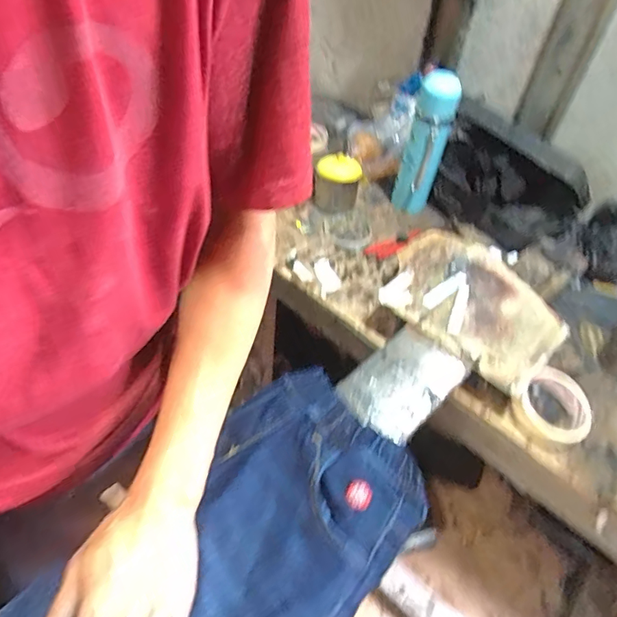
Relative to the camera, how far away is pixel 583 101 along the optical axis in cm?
103.2

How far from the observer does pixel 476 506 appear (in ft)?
4.346

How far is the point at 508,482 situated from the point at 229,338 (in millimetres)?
1255

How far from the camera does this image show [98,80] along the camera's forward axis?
8.33 inches

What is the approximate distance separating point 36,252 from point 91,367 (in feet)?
0.350

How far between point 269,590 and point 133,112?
1.233 ft

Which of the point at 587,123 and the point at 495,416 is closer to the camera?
the point at 495,416

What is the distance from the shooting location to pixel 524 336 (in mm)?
603

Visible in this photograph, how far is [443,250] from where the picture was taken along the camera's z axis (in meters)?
0.700

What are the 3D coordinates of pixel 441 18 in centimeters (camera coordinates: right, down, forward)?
(25.1, -54.6, 87.8)

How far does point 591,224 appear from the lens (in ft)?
2.587

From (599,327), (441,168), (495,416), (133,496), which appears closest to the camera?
(133,496)

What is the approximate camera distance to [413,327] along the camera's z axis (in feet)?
1.987

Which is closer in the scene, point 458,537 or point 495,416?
point 495,416

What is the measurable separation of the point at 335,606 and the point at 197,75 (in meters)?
0.402

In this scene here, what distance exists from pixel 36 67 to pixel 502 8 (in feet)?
3.094

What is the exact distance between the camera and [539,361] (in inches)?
22.83

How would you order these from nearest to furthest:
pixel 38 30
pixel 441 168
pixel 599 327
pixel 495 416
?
pixel 38 30 < pixel 495 416 < pixel 599 327 < pixel 441 168

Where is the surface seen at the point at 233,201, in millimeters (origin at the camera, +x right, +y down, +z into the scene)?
(-54, -76, 334)

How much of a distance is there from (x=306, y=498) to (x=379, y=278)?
15.68 inches

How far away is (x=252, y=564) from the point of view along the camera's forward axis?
16.10 inches

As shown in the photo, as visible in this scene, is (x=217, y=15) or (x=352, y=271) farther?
(x=352, y=271)

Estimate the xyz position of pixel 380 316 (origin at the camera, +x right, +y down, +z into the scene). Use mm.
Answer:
(108, 12, 705)
